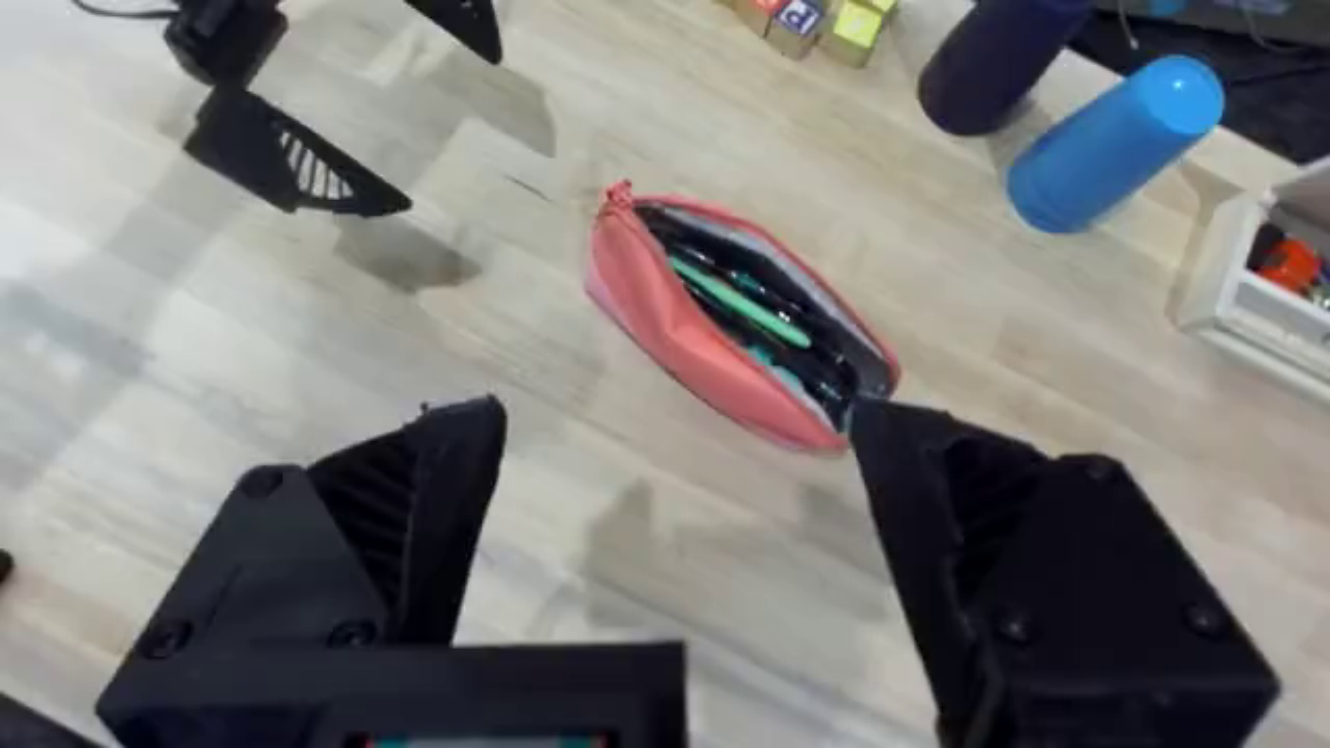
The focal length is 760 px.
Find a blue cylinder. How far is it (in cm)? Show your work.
Pixel: (1106, 148)
Endpoints: (1087, 104), (1144, 181)
Apparent size = √((1144 - 1087)² + (181 - 104)²) = 96 px
Real size ≈ 6.3 cm
Distance = focal length × real size / apparent size = 760 × 6.3 / 96 = 49.9 cm
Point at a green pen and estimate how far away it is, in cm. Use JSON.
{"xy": [709, 281], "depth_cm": 51.8}
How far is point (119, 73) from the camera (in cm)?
55.3
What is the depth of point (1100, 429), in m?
0.56
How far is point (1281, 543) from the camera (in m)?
0.56
